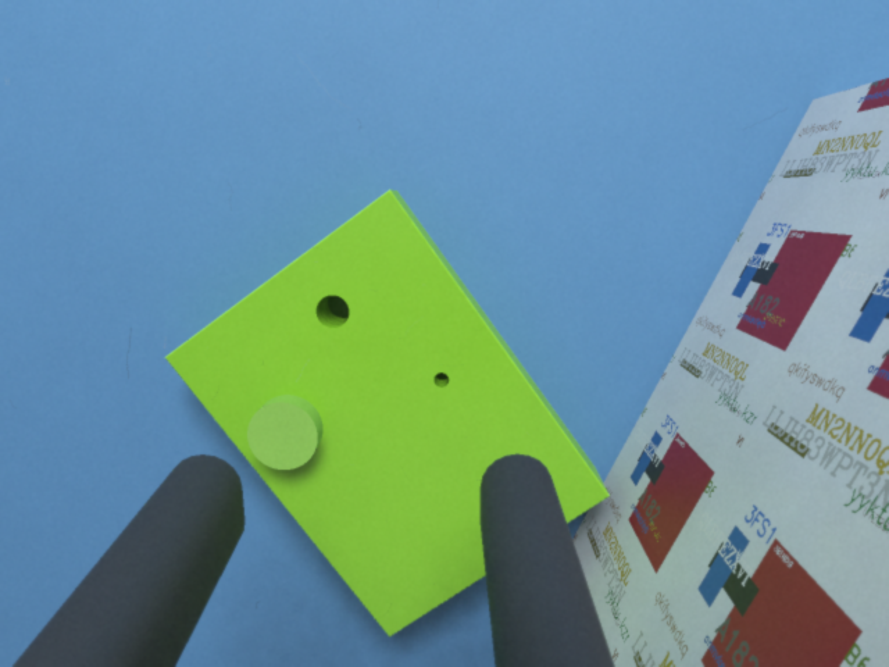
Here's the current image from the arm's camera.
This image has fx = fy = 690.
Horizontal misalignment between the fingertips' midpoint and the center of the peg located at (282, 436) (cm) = 3.0 centimeters
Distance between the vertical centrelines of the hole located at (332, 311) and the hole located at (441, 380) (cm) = 3.5 centimeters
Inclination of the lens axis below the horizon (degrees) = 79°
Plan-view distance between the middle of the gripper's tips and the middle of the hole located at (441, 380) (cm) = 1.6 centimeters
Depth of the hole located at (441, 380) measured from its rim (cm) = 0.8 centimeters
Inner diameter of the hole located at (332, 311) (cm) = 0.9 centimeters
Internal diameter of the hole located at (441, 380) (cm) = 0.4 centimeters
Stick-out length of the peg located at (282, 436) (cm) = 0.7 centimeters
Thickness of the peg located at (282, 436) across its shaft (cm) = 1.9 centimeters
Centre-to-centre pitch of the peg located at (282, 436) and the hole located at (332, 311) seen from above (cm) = 3.6 centimeters
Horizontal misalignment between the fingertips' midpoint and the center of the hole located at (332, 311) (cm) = 3.2 centimeters
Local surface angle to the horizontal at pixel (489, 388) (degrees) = 0°
